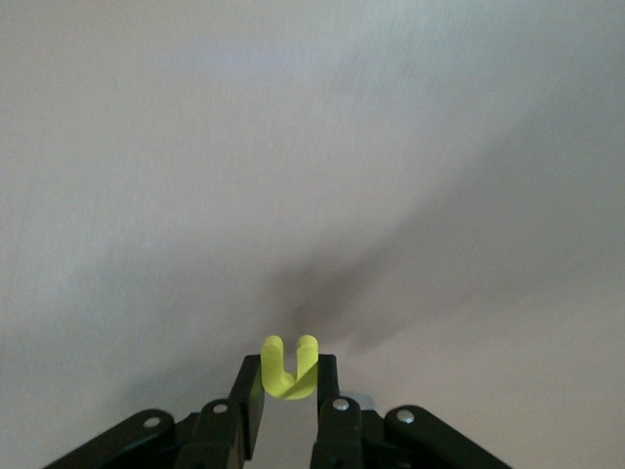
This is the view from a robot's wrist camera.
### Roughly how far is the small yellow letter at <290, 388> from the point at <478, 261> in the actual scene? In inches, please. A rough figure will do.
about 4 in

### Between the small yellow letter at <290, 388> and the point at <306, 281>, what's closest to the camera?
the small yellow letter at <290, 388>

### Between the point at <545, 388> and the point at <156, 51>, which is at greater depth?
the point at <545, 388>

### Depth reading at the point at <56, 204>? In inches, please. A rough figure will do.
about 7 in

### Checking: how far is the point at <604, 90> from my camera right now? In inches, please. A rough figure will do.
about 7 in

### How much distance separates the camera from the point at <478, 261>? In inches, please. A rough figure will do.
about 7 in

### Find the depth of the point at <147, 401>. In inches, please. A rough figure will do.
about 7 in

